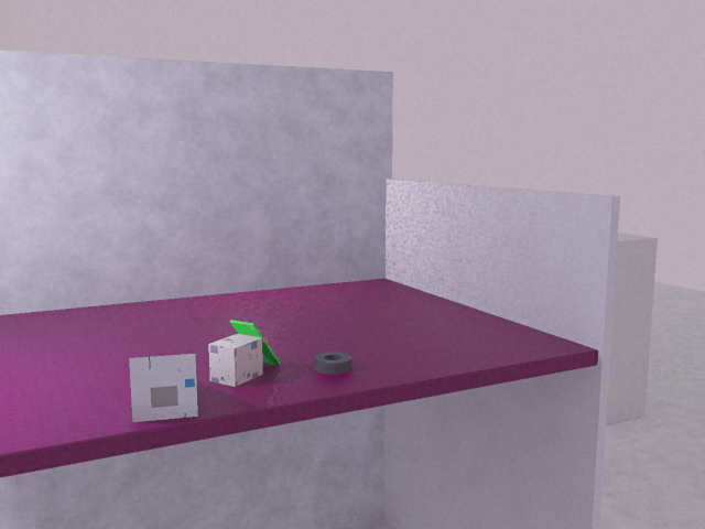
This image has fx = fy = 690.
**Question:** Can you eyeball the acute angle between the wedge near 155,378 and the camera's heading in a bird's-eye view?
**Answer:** About 14 degrees

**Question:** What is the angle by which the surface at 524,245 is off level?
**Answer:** About 90 degrees

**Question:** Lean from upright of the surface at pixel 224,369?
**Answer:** About 0 degrees

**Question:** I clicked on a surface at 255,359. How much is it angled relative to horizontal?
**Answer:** About 90 degrees

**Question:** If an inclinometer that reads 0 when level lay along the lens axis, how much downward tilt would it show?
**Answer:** About 10 degrees

